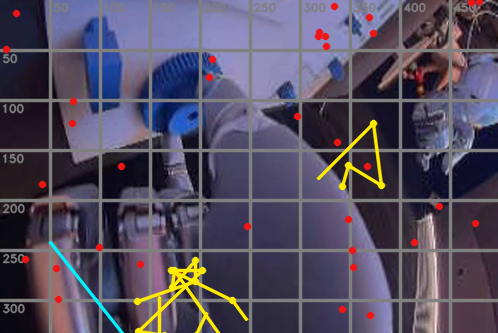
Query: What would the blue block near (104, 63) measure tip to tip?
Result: 3.1 centimetres
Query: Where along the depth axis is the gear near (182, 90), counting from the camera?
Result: 11.2 centimetres
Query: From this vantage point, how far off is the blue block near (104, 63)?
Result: 5.4 centimetres
